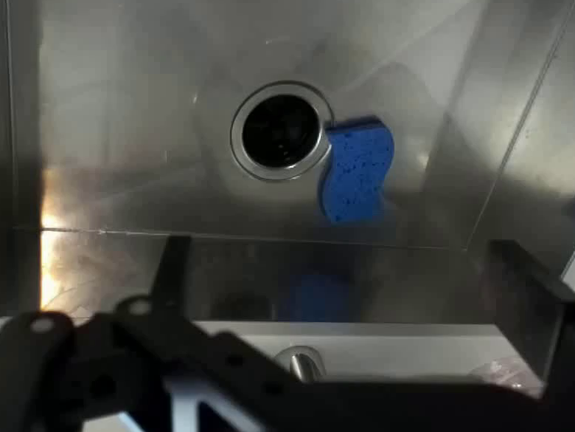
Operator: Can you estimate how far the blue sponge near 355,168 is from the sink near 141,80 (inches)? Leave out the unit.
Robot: 9.5
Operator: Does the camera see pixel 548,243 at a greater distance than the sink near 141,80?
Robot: yes
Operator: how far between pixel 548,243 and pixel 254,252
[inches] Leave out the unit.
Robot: 12.3
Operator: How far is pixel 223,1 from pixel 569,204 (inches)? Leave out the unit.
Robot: 15.9
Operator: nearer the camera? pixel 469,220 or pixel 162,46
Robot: pixel 162,46
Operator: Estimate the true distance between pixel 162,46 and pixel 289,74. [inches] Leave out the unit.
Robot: 4.8
